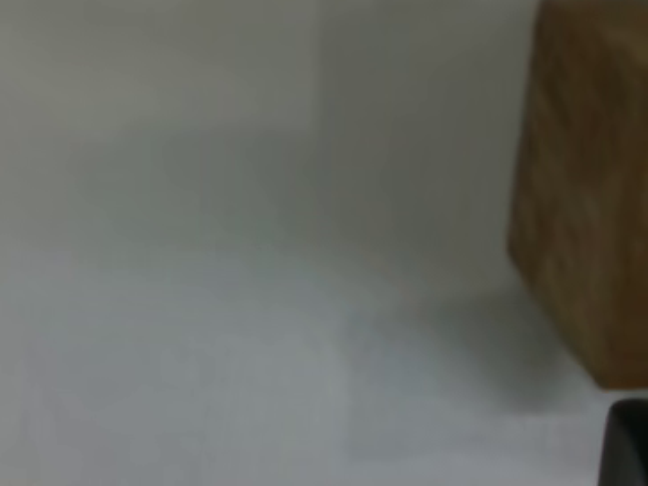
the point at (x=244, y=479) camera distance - 15.7 cm
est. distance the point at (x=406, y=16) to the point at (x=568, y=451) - 7.2 cm
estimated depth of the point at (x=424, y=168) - 14.1 cm
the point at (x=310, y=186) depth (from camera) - 13.7 cm
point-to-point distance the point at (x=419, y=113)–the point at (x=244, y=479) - 5.9 cm
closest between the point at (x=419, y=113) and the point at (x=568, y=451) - The point at (x=419, y=113)
